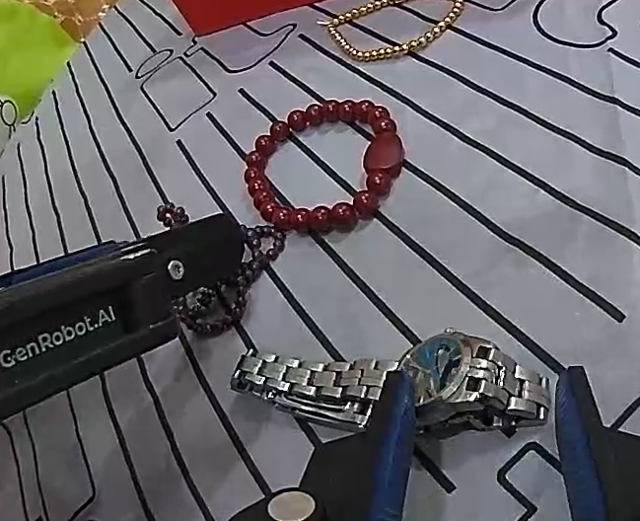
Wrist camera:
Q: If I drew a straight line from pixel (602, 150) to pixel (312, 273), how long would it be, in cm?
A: 9.3cm
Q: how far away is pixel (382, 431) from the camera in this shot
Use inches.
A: 3.9in
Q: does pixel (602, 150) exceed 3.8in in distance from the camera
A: yes
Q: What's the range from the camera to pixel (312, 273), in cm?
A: 18.7cm
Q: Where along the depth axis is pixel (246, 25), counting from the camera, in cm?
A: 31.6cm
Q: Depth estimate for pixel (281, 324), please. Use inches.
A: 7.1in
